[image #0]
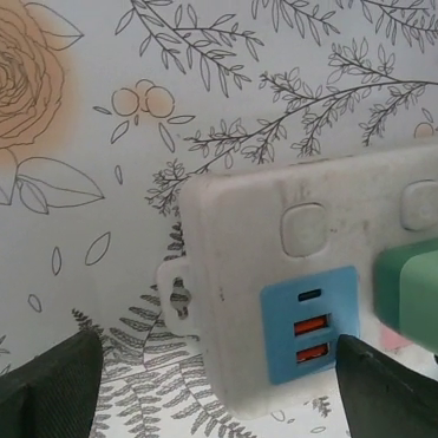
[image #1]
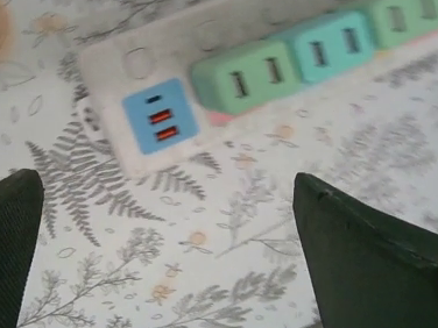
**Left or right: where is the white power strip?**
Left

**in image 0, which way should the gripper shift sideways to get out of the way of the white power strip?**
Left

